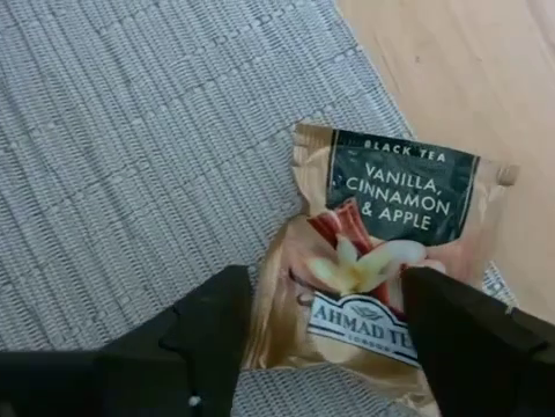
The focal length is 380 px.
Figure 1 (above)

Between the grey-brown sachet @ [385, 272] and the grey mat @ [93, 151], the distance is 3.3 inches.
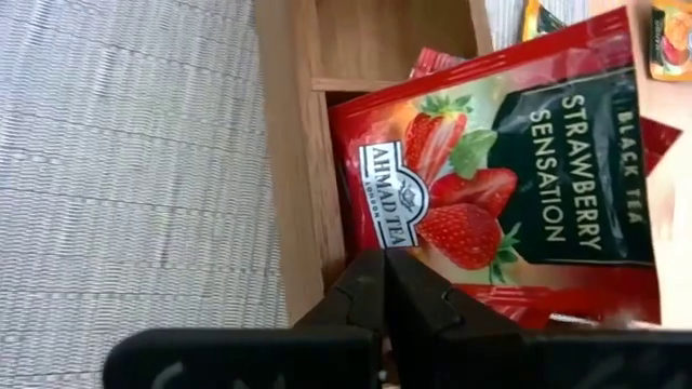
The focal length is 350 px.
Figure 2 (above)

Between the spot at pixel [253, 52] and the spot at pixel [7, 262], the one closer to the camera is the spot at pixel [7, 262].
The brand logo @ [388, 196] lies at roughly 4.0 inches from the camera.
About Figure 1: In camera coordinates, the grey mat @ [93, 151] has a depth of 4.0 inches.
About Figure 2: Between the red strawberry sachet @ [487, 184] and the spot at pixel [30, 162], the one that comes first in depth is the red strawberry sachet @ [487, 184].
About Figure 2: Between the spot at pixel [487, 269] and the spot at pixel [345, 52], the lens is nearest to the spot at pixel [487, 269].
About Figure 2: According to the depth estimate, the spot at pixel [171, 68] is 5.1 inches from the camera.
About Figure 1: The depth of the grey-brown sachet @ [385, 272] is 3.7 inches.
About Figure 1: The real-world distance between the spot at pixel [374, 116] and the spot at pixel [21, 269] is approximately 4.1 inches.
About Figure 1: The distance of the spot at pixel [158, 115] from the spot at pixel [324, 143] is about 1.8 inches.
